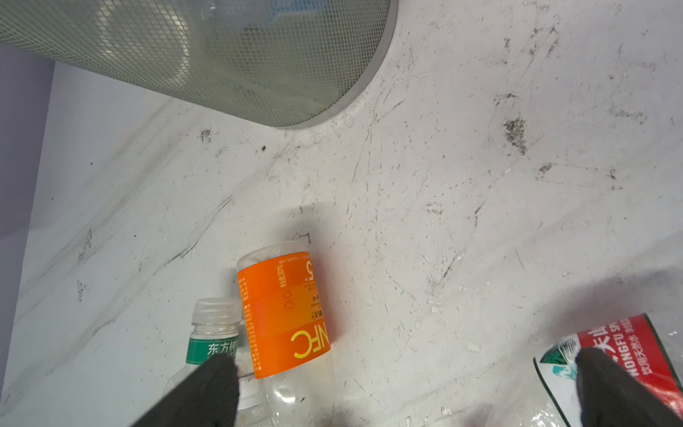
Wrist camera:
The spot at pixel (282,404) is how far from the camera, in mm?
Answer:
289
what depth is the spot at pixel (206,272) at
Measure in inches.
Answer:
17
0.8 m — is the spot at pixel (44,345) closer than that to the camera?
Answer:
Yes
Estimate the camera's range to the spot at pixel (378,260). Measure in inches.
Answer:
12
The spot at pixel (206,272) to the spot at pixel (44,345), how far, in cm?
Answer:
32
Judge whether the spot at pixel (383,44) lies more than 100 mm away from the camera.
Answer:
Yes
